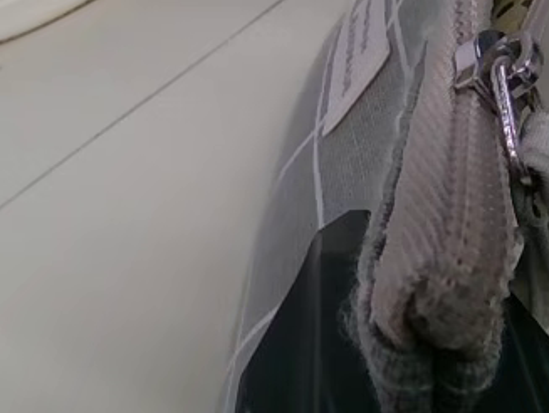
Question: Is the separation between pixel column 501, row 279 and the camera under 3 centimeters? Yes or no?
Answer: No

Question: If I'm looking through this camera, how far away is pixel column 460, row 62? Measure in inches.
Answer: 3.0 inches

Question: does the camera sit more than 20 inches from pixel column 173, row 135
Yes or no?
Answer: No

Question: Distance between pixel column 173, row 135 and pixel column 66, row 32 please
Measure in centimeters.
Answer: 15.3 centimeters

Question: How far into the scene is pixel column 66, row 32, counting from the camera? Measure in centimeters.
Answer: 36.7 centimeters

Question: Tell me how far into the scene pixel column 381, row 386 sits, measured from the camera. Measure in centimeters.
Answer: 6.0 centimeters

